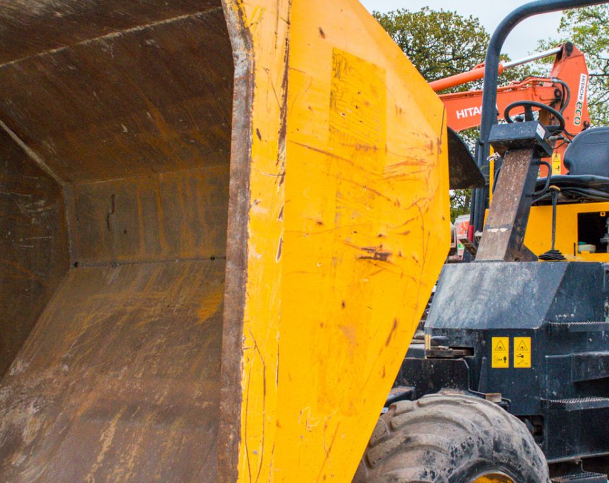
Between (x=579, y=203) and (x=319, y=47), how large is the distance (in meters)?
2.76

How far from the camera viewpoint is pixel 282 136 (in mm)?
2818

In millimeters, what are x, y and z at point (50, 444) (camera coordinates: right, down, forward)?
(-960, 766, 3870)

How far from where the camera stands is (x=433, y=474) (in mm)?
3155

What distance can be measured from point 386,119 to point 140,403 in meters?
1.39

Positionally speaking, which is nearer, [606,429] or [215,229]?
[215,229]

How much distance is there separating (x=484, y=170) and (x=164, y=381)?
2.65 meters

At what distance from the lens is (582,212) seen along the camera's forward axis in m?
5.32

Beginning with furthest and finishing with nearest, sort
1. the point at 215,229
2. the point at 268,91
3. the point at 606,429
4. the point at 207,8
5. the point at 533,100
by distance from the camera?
1. the point at 533,100
2. the point at 606,429
3. the point at 215,229
4. the point at 207,8
5. the point at 268,91

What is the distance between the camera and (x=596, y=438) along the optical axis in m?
4.90

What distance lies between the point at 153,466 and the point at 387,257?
1104 mm

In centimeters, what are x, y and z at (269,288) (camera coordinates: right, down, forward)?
(-9, 13, 271)

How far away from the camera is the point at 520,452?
352 centimetres

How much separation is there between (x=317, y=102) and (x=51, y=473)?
1.75 meters

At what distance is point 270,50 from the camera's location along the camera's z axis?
110 inches

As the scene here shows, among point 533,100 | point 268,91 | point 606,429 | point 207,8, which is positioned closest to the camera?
point 268,91

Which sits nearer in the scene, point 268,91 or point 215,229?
point 268,91

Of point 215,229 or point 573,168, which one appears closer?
point 215,229

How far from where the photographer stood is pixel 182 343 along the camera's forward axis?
3.85 m

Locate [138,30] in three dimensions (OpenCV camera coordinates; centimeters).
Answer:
(-58, -74, 362)

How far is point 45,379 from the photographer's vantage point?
13.6 feet

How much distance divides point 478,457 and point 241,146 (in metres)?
1.35

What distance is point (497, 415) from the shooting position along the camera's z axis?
11.5 ft
